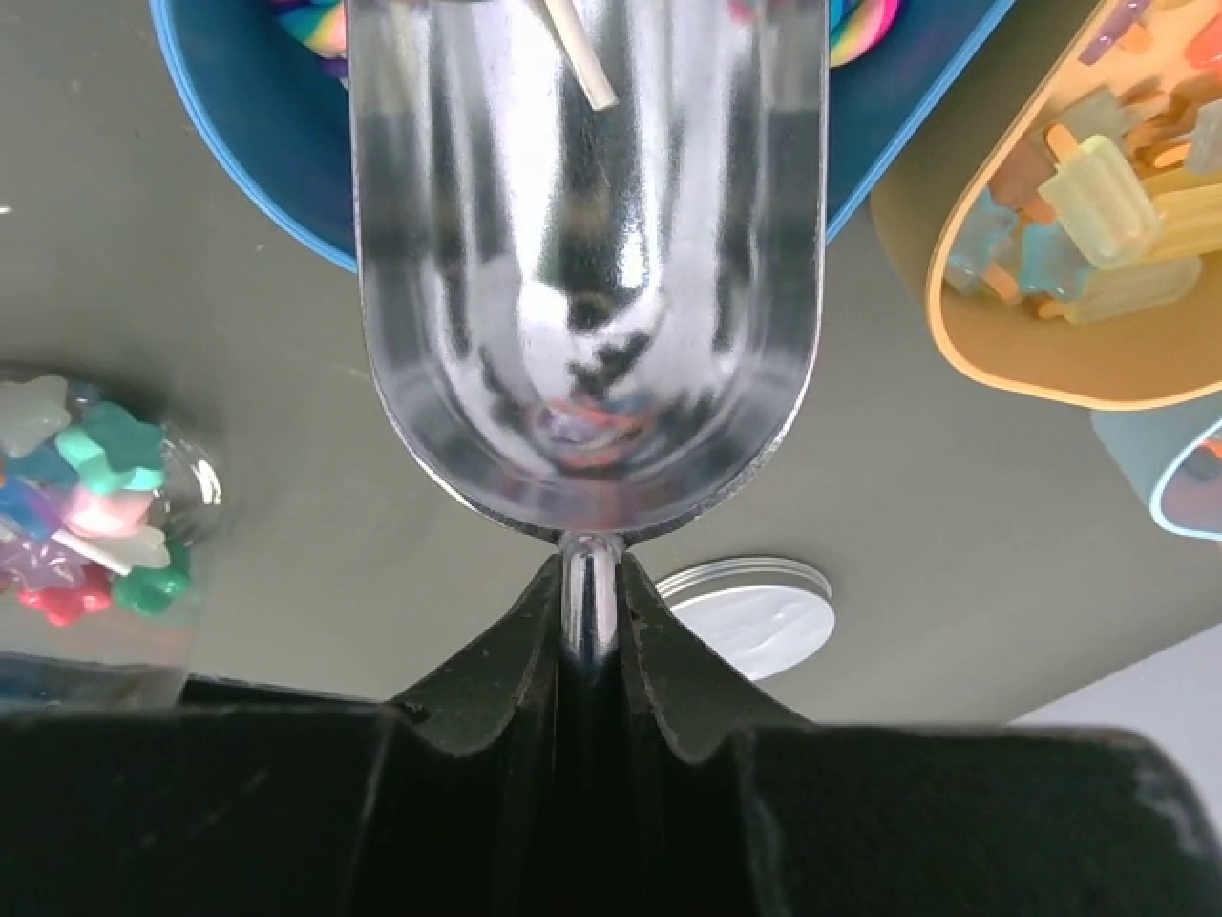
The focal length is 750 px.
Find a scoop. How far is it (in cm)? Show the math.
Position in the image: (592, 285)
Edges: (367, 334), (816, 334)
Span in pixels = 816 - 367 = 449 px
Actual span ≈ 6.0 cm
Distance from the camera = focal length × actual span / span in pixels = 750 × 6.0 / 449 = 10.0 cm
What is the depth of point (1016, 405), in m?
0.231
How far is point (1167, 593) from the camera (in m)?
0.344
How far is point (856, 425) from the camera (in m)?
0.229
